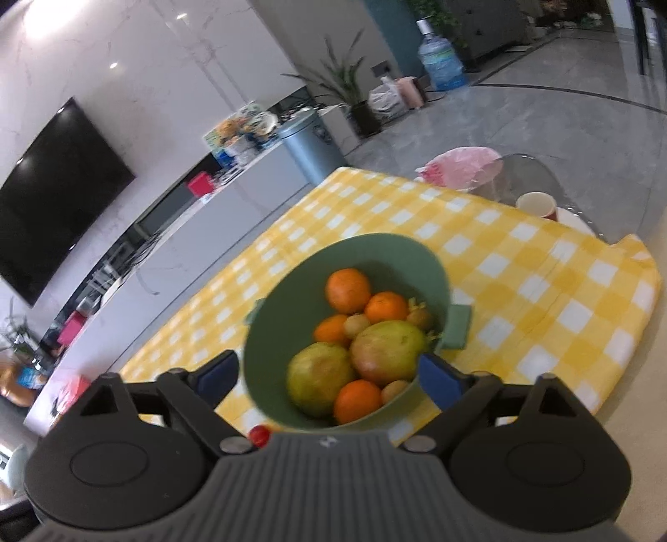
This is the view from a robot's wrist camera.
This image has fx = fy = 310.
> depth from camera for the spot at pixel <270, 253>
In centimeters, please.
around 55.3 centimeters
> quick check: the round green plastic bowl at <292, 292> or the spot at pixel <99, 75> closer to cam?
the round green plastic bowl at <292, 292>
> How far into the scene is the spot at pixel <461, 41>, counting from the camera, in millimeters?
around 1741 millimeters
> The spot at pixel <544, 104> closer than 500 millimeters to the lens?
no
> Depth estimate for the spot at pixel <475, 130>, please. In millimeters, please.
around 1318 millimeters
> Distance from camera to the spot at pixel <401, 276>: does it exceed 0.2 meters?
yes
